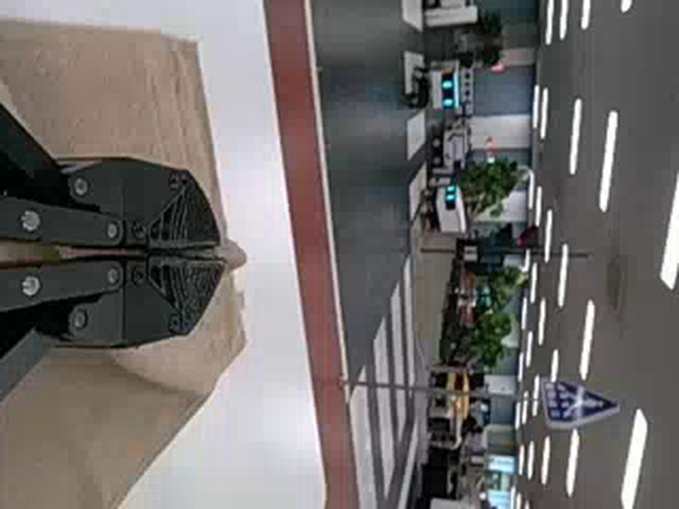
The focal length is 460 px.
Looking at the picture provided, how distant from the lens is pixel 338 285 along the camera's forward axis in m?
3.617

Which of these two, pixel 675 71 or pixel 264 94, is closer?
pixel 264 94

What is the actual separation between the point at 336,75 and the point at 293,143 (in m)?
0.972

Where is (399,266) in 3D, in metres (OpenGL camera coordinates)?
(0.796, -0.152, -5.978)

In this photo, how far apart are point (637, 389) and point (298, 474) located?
5.073 m

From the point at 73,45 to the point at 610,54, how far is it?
703.3 centimetres

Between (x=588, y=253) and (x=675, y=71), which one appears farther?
(x=588, y=253)

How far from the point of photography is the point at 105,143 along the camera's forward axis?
0.350 metres

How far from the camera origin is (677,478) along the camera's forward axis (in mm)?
3569

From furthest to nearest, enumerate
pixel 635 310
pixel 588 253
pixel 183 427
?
pixel 588 253 → pixel 635 310 → pixel 183 427

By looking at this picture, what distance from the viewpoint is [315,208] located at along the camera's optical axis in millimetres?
3178

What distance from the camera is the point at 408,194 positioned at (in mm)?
6501

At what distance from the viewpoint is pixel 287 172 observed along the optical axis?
2.756 m

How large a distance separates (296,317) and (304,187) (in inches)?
93.37

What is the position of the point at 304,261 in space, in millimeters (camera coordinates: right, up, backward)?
(-224, -48, -3039)

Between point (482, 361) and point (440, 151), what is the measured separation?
4.756 meters

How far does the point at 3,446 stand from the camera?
27.9cm

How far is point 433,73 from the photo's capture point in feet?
21.163

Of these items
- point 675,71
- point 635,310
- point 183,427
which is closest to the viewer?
point 183,427

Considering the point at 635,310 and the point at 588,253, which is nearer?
the point at 635,310

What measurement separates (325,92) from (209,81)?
2.984m

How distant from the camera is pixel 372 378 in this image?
465.0 cm

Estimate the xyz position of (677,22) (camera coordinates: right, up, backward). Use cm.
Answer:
(290.2, 199.9, -369.2)
